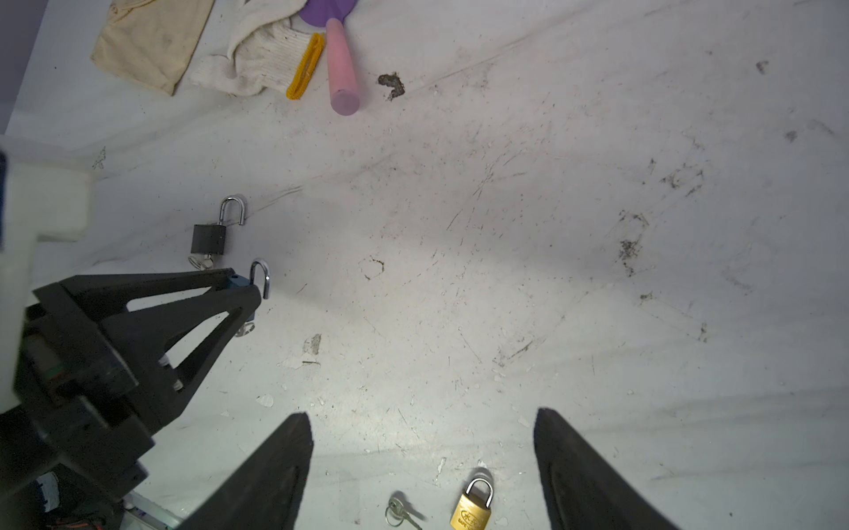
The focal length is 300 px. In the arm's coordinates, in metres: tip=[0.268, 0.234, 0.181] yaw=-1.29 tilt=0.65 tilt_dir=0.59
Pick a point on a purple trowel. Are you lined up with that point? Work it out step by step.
Purple trowel: pixel (342, 69)
Going straight down, the gripper lands at: (460, 349)
Offset right in the image ≈ -0.097 m
Offset up in the image ≈ 0.231 m
Image right, in the arm's axes = (cos(yaw), sin(yaw)) = (cos(-1.29), sin(-1.29)) = (0.277, -0.961)
Image up, in the arm's axes = (-sin(yaw), cos(yaw)) = (0.961, 0.277)
Move = offset right · image right + offset up · image up = -0.097 · (0.277, -0.961) + 0.231 · (0.961, 0.277) = (0.195, 0.157) m
Goal = tip + move = (0.268, 0.234) + (0.195, 0.157) = (0.463, 0.391) m
Distance to move = √(0.195² + 0.157²) = 0.250 m
Lined up (within 0.02 m)? 0.250 ≥ 0.02, so no
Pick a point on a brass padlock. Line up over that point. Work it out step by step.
Brass padlock: pixel (473, 509)
Going straight down, the gripper lands at: (460, 349)
Offset right in the image ≈ 0.008 m
Offset up in the image ≈ -0.109 m
Image right, in the arm's axes = (cos(yaw), sin(yaw)) = (cos(-1.29), sin(-1.29)) = (0.277, -0.961)
Image up, in the arm's axes = (-sin(yaw), cos(yaw)) = (0.961, 0.277)
Move = offset right · image right + offset up · image up = 0.008 · (0.277, -0.961) + (-0.109) · (0.961, 0.277) = (-0.103, -0.038) m
Goal = tip + move = (0.268, 0.234) + (-0.103, -0.038) = (0.165, 0.196) m
Distance to move = √((-0.103)² + (-0.038)²) = 0.110 m
Lined up to begin with (within 0.02 m)? 0.110 ≥ 0.02, so no
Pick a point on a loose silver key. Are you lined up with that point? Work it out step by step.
Loose silver key: pixel (397, 509)
Going straight down, the gripper lands at: (460, 349)
Offset right in the image ≈ -0.055 m
Offset up in the image ≈ -0.123 m
Image right, in the arm's axes = (cos(yaw), sin(yaw)) = (cos(-1.29), sin(-1.29)) = (0.277, -0.961)
Image up, in the arm's axes = (-sin(yaw), cos(yaw)) = (0.961, 0.277)
Move = offset right · image right + offset up · image up = -0.055 · (0.277, -0.961) + (-0.123) · (0.961, 0.277) = (-0.133, 0.019) m
Goal = tip + move = (0.268, 0.234) + (-0.133, 0.019) = (0.135, 0.253) m
Distance to move = √((-0.133)² + 0.019²) = 0.134 m
Lined up (within 0.02 m)? 0.134 ≥ 0.02, so no
